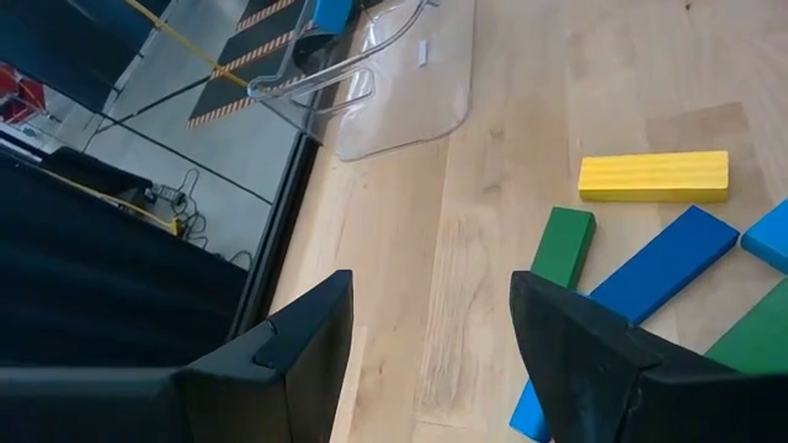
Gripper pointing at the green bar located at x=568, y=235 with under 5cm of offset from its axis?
no
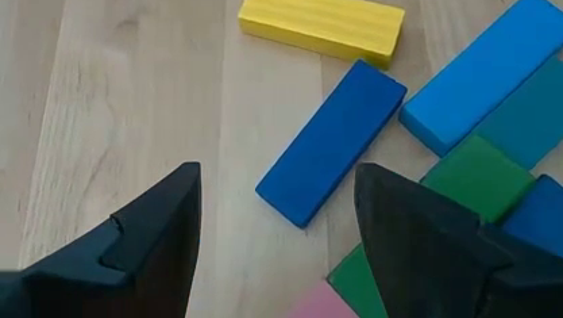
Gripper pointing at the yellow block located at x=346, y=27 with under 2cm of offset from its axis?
no
